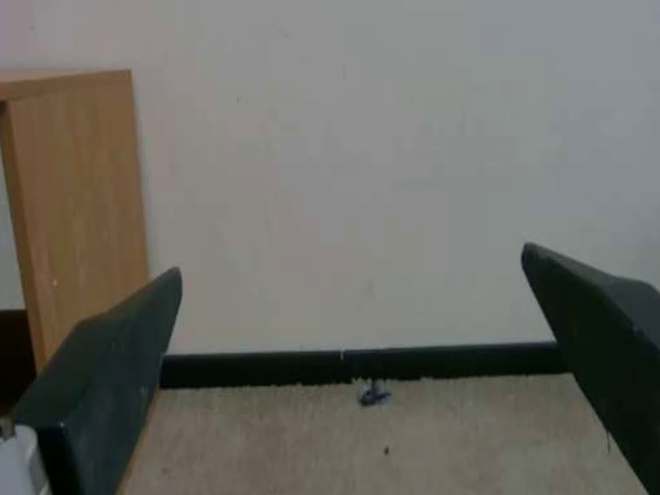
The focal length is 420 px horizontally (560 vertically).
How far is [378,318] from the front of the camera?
32.28 inches

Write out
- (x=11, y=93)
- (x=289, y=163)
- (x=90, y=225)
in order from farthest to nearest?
(x=289, y=163)
(x=90, y=225)
(x=11, y=93)

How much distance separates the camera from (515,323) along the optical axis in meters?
0.848

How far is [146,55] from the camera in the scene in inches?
25.76

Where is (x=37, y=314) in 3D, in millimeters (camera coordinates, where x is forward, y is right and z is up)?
(419, -296, -51)

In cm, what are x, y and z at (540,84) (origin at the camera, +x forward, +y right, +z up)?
(72.1, 36.1, 21.0)

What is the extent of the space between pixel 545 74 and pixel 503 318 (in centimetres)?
35.0

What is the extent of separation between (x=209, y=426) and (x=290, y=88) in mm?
454

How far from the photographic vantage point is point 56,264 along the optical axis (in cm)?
44.7

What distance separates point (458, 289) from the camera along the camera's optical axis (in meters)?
0.816

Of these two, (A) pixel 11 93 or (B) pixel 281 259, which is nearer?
(A) pixel 11 93

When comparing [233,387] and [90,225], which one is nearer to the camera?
[90,225]

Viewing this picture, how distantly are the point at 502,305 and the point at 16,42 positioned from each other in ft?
2.979

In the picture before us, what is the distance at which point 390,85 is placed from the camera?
700mm

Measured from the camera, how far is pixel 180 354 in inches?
31.75

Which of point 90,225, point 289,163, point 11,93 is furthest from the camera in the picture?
point 289,163

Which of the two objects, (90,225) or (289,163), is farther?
(289,163)

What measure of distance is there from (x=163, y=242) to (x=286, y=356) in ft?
0.919

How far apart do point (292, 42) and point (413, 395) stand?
0.531m

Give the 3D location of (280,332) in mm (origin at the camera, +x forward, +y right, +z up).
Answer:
(812, -94, -122)

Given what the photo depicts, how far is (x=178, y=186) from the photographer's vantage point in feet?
2.349

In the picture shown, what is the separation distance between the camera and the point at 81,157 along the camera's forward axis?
50.1 cm

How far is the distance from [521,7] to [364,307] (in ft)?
1.545
